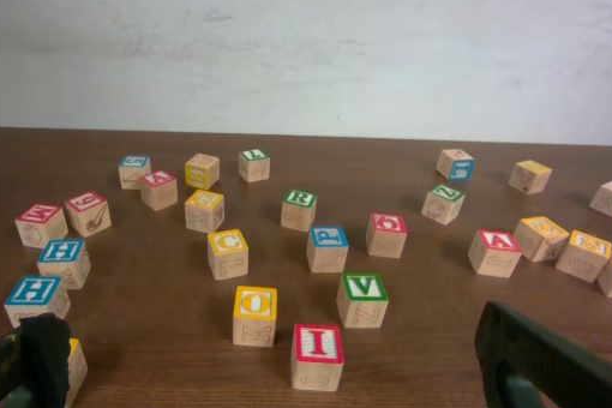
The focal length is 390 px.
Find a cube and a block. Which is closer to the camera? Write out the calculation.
Cube: at (40, 223), depth ≈ 36.1 cm
Block: at (317, 346), depth ≈ 25.4 cm
Compare the depths: 25.4 < 36.1
Closer to the camera: block
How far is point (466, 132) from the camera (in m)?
0.632
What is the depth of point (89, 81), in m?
0.572
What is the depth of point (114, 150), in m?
0.558
